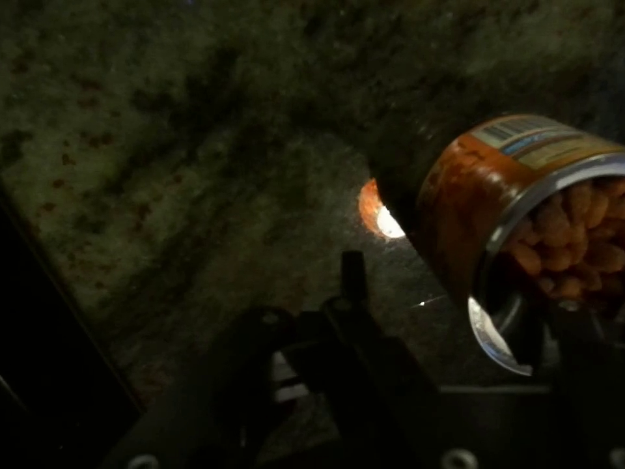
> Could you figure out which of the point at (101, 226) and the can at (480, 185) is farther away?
the point at (101, 226)
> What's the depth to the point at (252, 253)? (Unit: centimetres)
20.7 centimetres
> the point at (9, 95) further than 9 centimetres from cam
yes
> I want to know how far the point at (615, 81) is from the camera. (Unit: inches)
7.7 inches
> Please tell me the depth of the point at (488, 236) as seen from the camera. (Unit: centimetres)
14.8 centimetres
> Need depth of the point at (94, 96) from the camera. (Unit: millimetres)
173 millimetres
